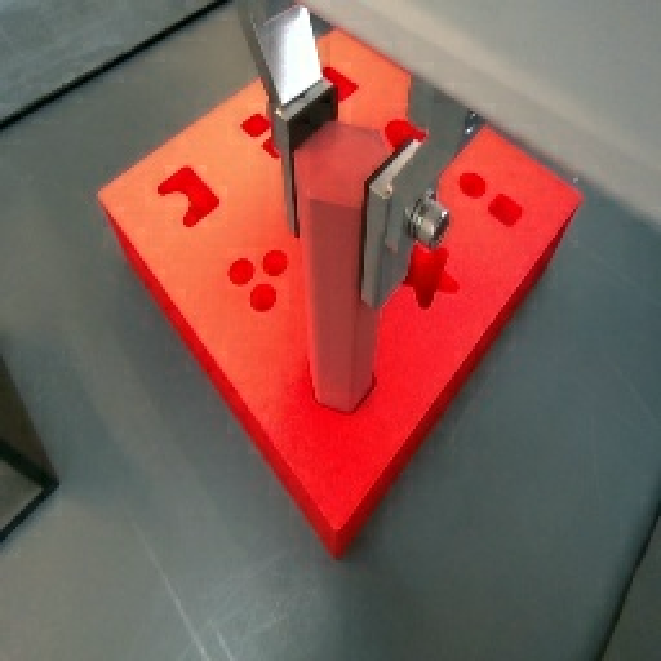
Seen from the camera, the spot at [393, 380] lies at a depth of 20.7 centimeters.
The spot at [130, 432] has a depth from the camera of 24.9 centimeters.
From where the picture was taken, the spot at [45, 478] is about 22.4 centimeters away.
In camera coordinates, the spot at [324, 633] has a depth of 20.2 centimeters.
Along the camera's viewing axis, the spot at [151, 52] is 42.6 centimeters out.
